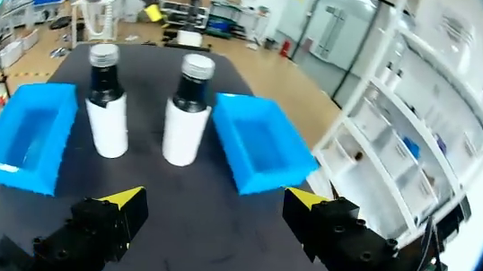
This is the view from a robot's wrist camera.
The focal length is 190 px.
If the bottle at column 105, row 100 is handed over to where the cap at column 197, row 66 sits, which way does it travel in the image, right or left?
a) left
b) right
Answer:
b
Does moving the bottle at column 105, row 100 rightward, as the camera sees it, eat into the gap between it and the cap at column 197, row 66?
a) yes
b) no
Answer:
a
